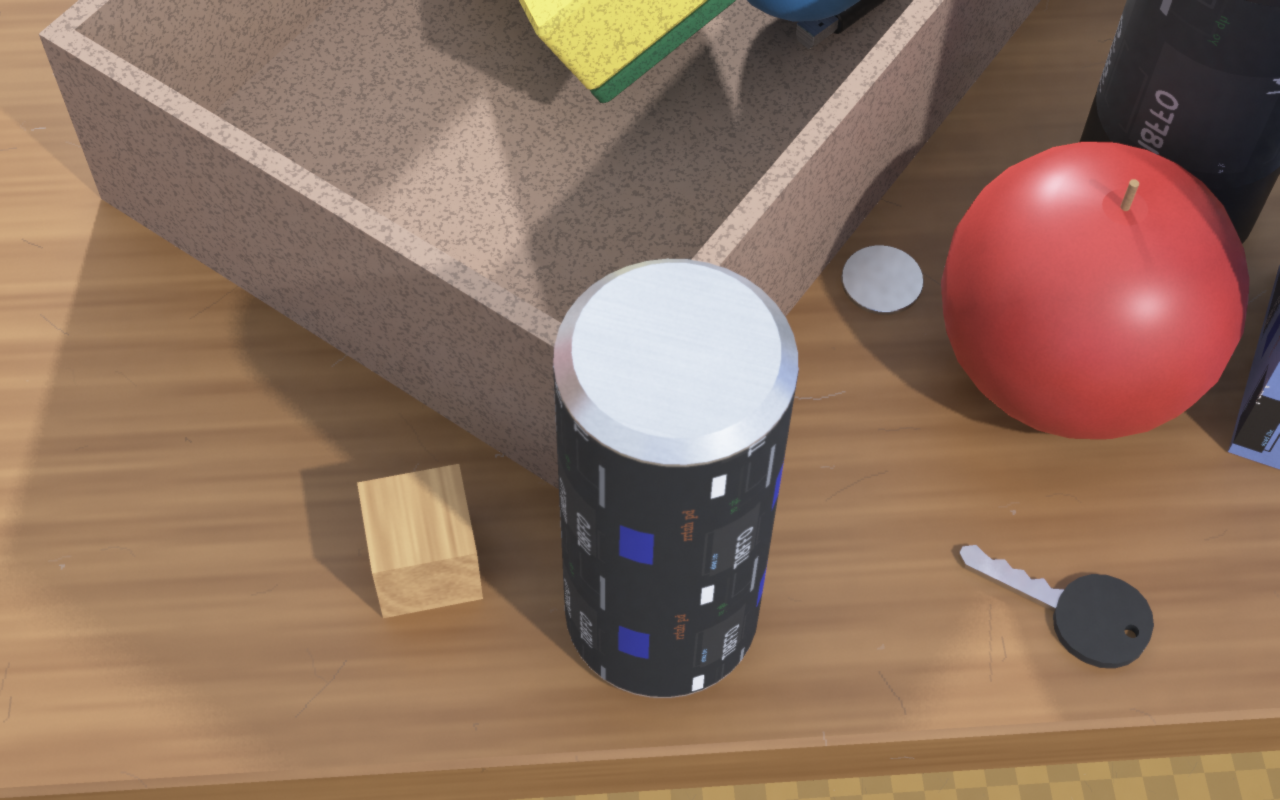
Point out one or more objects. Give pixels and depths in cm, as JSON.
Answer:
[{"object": "coin", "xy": [882, 280], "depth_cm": 56.7}, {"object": "cube", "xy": [420, 540], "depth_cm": 48.9}]

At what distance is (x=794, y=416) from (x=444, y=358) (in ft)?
0.348

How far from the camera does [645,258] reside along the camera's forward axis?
56.9 cm

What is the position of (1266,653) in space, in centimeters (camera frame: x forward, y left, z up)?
(50.6, -17.2, -7.0)

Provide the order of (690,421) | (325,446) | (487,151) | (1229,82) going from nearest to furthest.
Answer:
1. (690,421)
2. (1229,82)
3. (325,446)
4. (487,151)

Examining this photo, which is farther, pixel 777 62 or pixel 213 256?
pixel 777 62

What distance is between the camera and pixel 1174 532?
52.5 centimetres

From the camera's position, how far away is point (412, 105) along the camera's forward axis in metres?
0.600

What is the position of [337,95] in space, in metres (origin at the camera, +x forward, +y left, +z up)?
(0.602, 0.099, 0.099)

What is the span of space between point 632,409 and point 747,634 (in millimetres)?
119

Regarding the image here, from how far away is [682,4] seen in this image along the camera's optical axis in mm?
550

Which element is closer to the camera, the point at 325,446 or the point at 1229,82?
the point at 1229,82

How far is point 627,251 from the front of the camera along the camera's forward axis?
1.872ft

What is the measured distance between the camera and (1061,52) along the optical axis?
2.035 ft

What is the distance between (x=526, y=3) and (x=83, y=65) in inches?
5.11

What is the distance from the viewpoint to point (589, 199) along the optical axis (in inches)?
22.87

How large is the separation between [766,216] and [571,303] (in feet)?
0.292

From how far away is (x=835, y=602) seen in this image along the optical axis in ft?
1.680
